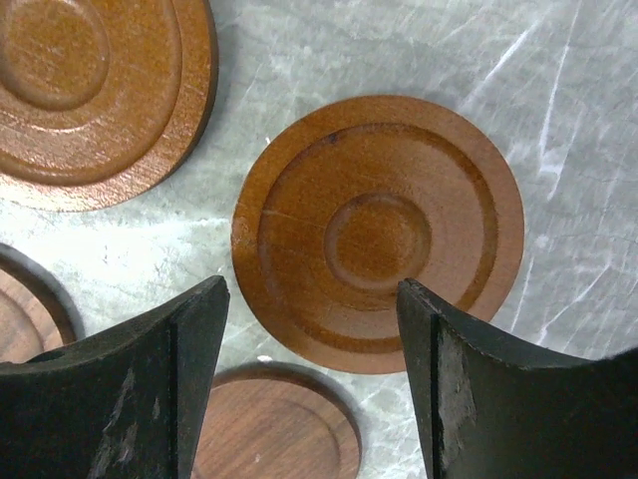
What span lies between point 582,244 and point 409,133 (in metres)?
0.089

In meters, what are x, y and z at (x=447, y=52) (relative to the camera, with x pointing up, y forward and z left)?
(0.065, 0.137, -0.042)

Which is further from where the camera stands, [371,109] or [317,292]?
[317,292]

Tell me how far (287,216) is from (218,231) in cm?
3.0

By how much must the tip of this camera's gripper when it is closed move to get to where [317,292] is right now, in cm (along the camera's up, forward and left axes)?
(-0.5, 0.4, 0.0)

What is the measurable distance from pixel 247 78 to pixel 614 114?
13.6cm

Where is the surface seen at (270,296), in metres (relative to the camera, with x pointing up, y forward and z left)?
(-0.023, 0.151, 0.021)

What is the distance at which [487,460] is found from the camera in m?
0.070

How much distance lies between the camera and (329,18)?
0.133 meters

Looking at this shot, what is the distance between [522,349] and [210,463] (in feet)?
0.532

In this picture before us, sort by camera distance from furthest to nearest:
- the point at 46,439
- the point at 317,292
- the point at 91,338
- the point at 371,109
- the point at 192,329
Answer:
the point at 317,292 > the point at 371,109 > the point at 192,329 > the point at 91,338 > the point at 46,439

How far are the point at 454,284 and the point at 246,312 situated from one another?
0.086 metres

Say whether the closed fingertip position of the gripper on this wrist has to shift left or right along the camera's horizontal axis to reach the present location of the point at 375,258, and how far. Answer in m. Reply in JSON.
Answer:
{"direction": "right", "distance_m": 0.022}

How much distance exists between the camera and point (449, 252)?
0.151 meters

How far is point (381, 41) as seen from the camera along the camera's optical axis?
136mm

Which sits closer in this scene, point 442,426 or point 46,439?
point 46,439

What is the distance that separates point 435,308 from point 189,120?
0.099 m

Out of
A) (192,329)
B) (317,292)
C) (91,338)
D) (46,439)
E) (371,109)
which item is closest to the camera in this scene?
(46,439)

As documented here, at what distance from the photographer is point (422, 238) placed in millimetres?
150

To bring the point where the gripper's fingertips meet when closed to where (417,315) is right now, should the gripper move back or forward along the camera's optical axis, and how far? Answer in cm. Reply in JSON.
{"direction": "back", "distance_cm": 3.6}

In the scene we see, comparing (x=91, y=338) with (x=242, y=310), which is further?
(x=242, y=310)

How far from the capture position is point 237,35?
0.134 m

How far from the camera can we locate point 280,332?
0.156 m

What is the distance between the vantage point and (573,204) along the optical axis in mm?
154

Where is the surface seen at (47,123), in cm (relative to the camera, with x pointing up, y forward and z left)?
(3.9, 13.3, 9.6)

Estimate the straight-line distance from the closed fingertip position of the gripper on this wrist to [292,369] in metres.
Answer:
0.050

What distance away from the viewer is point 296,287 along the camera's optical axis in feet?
0.501
